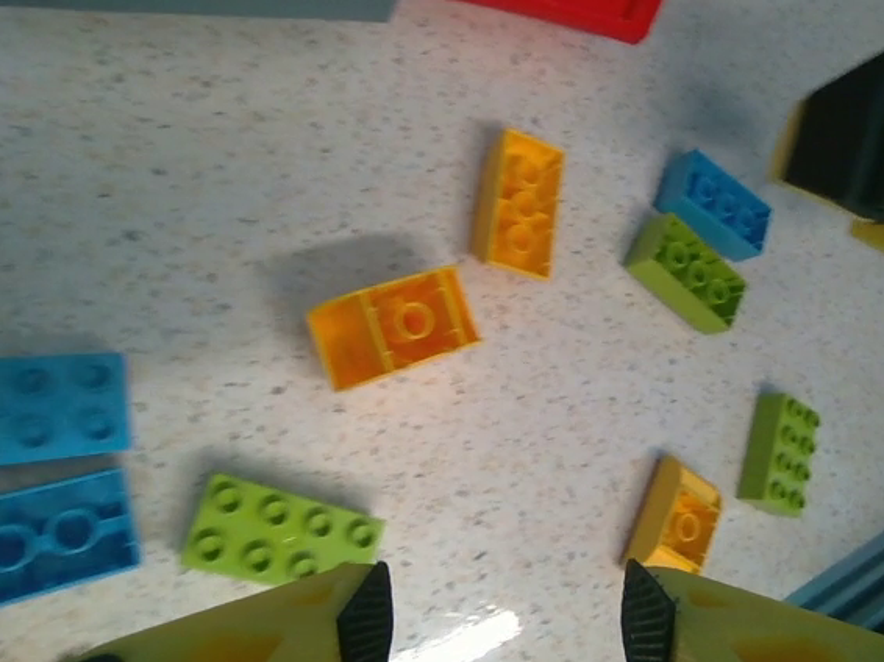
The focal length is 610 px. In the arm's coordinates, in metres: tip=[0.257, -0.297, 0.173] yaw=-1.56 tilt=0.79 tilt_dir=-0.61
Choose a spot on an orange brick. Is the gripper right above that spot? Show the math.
Orange brick: at (413, 325)
Where the gripper would land: (308, 519)
Gap right in the picture ≈ 0.030 m
Gap up in the picture ≈ 0.069 m
Picture right, in the arm's axes = (cos(yaw), sin(yaw)) = (cos(-1.56), sin(-1.56)) = (0.011, -1.000)
Picture up, in the arm's axes = (-sin(yaw), cos(yaw)) = (1.000, 0.011)
Move = gap right · picture right + gap up · picture up = 0.030 · (0.011, -1.000) + 0.069 · (1.000, 0.011) = (0.069, -0.029) m
New position = tip + move = (0.257, -0.297) + (0.069, -0.029) = (0.326, -0.326) m
Length of the move = √(0.069² + (-0.029)²) = 0.075 m
Lined up (within 0.02 m)? 0.075 ≥ 0.02, so no
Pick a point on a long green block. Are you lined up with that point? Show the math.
Long green block: at (281, 531)
Where the gripper would land: (308, 519)
Gap right in the picture ≈ -0.008 m
Gap up in the picture ≈ -0.005 m
Picture right, in the arm's axes = (cos(yaw), sin(yaw)) = (cos(-1.56), sin(-1.56)) = (0.011, -1.000)
Picture up, in the arm's axes = (-sin(yaw), cos(yaw)) = (1.000, 0.011)
Move = gap right · picture right + gap up · picture up = -0.008 · (0.011, -1.000) + (-0.005) · (1.000, 0.011) = (-0.005, 0.008) m
New position = tip + move = (0.257, -0.297) + (-0.005, 0.008) = (0.252, -0.289) m
Length of the move = √((-0.005)² + 0.008²) = 0.009 m
Lined up (within 0.02 m)? 0.009 < 0.02, so yes
